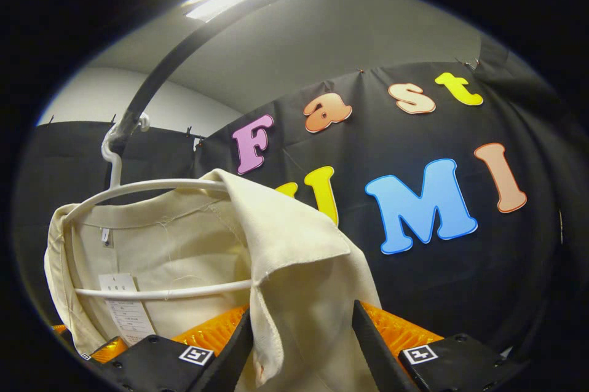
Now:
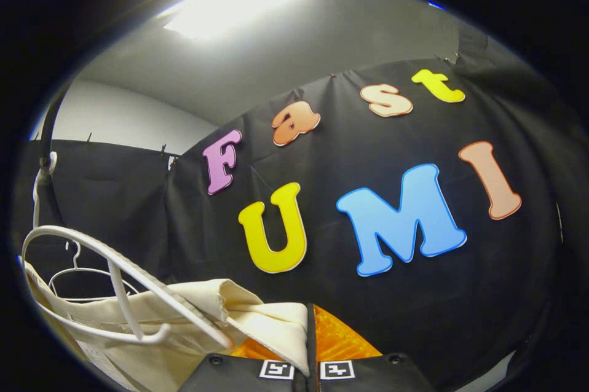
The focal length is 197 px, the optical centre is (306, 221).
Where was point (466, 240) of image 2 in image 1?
[477, 227]
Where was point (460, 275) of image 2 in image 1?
[469, 258]
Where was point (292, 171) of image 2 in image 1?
[324, 156]
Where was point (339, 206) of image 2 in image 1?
[368, 189]
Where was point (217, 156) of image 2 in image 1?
[247, 138]
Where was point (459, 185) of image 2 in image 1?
[473, 179]
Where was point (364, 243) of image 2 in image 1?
[388, 223]
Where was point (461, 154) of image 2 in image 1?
[476, 153]
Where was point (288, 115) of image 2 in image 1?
[319, 104]
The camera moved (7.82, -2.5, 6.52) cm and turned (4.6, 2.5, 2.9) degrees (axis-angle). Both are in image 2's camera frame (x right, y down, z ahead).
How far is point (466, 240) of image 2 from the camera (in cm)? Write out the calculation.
Match in image 1: (477, 227)
Lens distortion: too large to triangulate
Estimated depth ≈ 41.1 cm
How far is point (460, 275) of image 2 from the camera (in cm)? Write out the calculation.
Match in image 1: (469, 258)
Lens distortion: too large to triangulate
Estimated depth ≈ 40.0 cm
